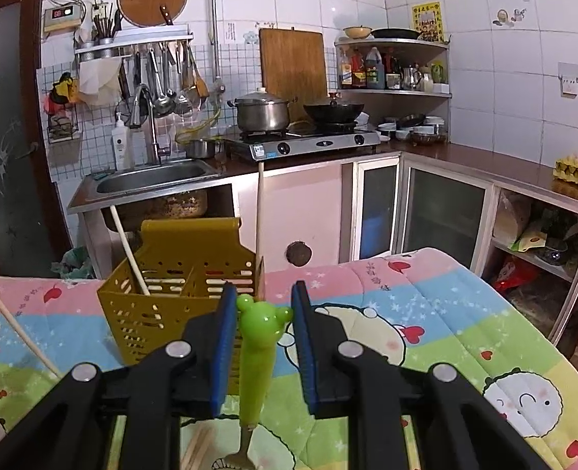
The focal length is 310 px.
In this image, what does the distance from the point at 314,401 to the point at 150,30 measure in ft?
5.470

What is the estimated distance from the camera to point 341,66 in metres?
1.798

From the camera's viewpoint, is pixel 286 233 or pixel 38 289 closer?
pixel 38 289

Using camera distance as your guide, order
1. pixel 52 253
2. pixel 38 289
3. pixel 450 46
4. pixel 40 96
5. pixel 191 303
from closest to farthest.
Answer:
pixel 191 303 → pixel 38 289 → pixel 40 96 → pixel 52 253 → pixel 450 46

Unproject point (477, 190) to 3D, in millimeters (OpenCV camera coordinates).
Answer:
(828, -175, 1185)

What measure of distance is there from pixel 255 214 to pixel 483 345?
3.442 ft

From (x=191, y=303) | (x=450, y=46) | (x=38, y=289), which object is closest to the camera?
(x=191, y=303)

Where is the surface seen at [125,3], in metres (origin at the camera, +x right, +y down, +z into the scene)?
(-0.792, -1.134, 1.074)

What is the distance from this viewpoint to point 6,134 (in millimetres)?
1039

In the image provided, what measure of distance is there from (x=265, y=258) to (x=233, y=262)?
1.097m

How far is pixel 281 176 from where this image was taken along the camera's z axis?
50.63 inches

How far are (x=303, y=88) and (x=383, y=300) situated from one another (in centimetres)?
162.0

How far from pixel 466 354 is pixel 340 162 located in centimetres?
113.6

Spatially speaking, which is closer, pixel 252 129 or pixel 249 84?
pixel 252 129

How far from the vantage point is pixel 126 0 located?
107.1 cm

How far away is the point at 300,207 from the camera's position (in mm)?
1406

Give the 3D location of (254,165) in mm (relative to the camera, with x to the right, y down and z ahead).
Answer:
(-140, -280, 1252)

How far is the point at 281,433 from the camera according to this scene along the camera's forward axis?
0.252 metres

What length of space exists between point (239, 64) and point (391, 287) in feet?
5.000

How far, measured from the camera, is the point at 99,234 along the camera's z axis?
109.6 centimetres

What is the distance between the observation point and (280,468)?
217 millimetres

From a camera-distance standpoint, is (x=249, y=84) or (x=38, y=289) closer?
(x=38, y=289)

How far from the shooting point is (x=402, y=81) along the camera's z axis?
1677 mm
